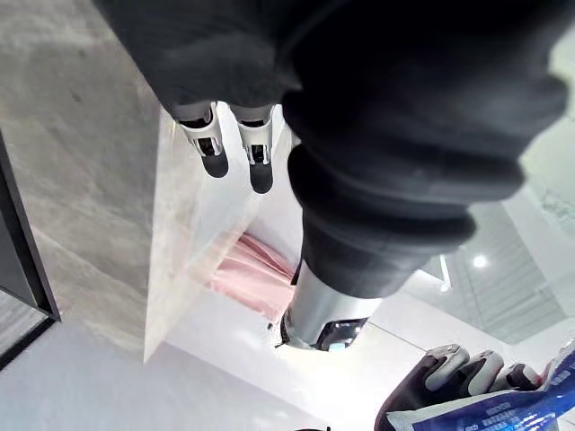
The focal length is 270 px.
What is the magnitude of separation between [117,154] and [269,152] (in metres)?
0.146

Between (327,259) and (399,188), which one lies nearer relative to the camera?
(399,188)

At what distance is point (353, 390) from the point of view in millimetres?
1144

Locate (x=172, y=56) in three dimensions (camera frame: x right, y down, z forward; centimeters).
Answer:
(-3.5, -4.9, 7.8)

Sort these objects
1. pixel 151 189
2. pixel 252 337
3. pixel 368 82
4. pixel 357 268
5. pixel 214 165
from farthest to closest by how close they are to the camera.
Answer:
pixel 252 337
pixel 151 189
pixel 214 165
pixel 357 268
pixel 368 82

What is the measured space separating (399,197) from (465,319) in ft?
3.160

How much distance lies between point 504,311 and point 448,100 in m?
0.979

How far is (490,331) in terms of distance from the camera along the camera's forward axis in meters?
0.835

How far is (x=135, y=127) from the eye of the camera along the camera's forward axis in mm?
202

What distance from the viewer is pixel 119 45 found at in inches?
6.58

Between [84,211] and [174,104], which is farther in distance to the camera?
[84,211]

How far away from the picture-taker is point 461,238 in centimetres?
7.2

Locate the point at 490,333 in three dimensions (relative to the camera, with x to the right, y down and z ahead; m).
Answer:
(0.606, 0.337, 0.837)

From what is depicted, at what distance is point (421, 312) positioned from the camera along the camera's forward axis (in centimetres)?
86.2

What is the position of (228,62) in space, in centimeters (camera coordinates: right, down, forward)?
(-1.9, -4.6, 7.7)

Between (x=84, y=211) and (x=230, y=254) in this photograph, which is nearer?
(x=84, y=211)

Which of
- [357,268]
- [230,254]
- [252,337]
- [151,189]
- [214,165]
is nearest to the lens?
[357,268]

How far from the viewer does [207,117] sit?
119 millimetres

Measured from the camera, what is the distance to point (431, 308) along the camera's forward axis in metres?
0.849

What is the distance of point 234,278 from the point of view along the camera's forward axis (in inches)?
33.87

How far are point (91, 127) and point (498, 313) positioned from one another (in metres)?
1.018

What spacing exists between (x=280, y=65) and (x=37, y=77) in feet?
0.763

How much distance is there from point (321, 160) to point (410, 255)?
3.4 centimetres
